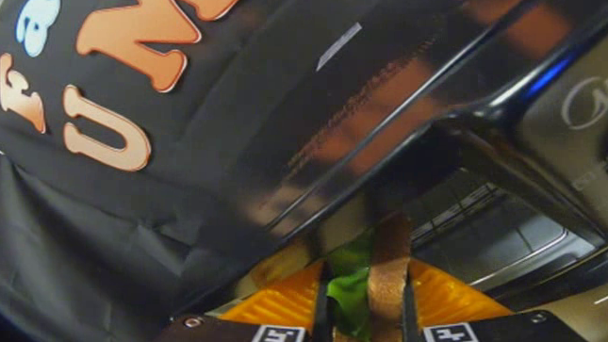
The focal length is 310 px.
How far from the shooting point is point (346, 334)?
10.7cm

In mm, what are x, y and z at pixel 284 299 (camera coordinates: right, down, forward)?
(-9, 52, 101)

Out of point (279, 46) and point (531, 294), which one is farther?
point (279, 46)

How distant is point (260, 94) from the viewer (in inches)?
20.06

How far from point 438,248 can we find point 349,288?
13.6cm

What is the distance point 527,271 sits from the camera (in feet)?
0.451

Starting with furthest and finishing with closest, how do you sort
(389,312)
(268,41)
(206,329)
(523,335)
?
1. (268,41)
2. (389,312)
3. (206,329)
4. (523,335)

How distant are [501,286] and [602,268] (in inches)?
2.63

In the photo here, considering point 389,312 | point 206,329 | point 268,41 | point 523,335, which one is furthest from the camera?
point 268,41

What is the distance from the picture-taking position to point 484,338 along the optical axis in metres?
0.059

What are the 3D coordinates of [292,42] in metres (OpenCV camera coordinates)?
(-0.025, -0.225, 0.441)

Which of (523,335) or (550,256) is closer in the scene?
(523,335)

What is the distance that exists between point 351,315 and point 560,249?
0.122 meters

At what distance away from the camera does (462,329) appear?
0.065 metres

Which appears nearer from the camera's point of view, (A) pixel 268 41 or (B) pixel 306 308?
(B) pixel 306 308

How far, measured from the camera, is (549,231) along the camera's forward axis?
0.432 ft

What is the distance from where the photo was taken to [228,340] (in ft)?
0.234

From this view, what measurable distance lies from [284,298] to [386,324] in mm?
43

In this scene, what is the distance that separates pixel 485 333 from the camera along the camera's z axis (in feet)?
0.199

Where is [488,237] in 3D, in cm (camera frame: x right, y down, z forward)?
(12.0, 5.4, 17.5)

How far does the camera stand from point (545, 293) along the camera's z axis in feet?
0.409

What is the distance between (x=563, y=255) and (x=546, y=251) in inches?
0.47

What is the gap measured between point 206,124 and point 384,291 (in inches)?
20.72
